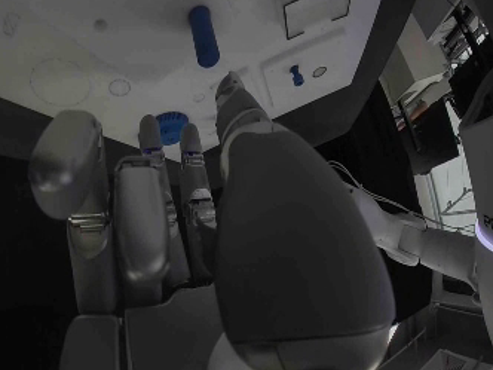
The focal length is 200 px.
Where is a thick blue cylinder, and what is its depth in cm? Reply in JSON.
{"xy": [201, 18], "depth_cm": 12.9}
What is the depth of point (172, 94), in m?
0.23
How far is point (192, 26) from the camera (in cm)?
13.2
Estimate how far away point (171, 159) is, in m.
0.40
